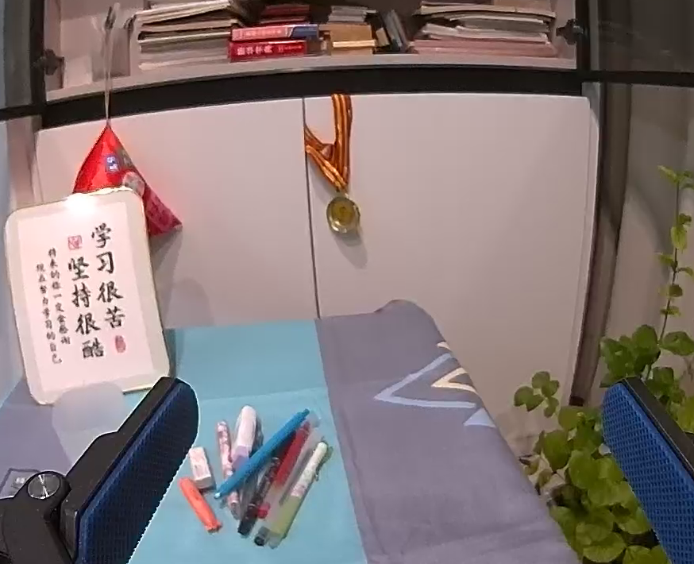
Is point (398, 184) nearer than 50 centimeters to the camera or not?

nope

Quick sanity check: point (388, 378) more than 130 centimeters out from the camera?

nope

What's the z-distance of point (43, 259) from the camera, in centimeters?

51.4 centimeters

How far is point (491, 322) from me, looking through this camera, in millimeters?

925 millimeters

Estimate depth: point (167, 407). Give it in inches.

3.9 inches

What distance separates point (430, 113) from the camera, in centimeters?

77.5 centimeters

